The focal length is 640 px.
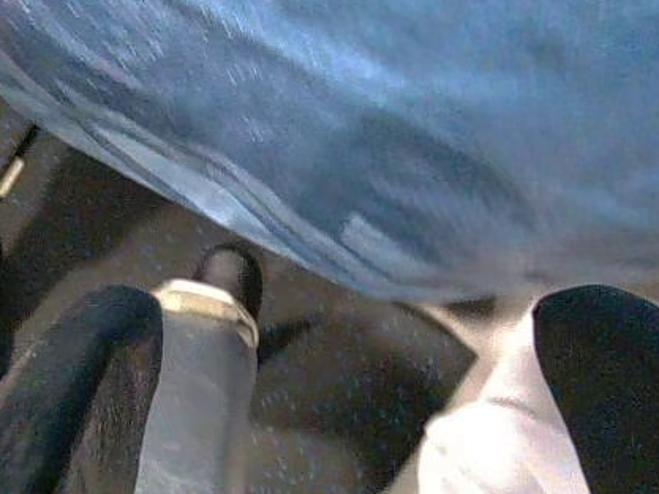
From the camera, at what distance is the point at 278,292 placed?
63.9 cm

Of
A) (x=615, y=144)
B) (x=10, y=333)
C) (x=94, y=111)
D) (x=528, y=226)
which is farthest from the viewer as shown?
(x=10, y=333)

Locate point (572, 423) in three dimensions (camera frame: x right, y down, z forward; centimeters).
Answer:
(3.5, 2.6, 9.8)

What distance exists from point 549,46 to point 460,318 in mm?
576

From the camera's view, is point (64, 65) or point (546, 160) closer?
point (546, 160)

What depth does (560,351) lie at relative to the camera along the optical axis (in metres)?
0.099

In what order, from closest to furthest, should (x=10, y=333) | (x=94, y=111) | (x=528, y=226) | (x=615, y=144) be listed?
1. (x=615, y=144)
2. (x=528, y=226)
3. (x=94, y=111)
4. (x=10, y=333)

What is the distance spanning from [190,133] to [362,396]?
0.489 meters

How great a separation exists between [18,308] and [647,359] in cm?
65.9

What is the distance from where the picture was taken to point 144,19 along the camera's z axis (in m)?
0.139

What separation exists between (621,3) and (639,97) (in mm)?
18

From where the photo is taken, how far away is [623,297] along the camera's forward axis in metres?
0.095

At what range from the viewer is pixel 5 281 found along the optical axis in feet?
2.053

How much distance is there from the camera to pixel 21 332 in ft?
2.071

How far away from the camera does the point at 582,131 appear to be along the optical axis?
11.0 cm

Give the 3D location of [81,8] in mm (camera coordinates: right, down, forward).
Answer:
(-60, -58, 150)

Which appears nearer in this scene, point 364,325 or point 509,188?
point 509,188

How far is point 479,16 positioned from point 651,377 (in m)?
0.055

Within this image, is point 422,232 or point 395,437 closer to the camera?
point 422,232

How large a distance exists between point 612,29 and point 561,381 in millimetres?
50

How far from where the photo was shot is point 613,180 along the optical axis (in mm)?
120

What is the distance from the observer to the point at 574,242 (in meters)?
0.160

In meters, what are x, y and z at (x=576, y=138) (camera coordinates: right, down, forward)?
(0.041, -0.018, 0.112)
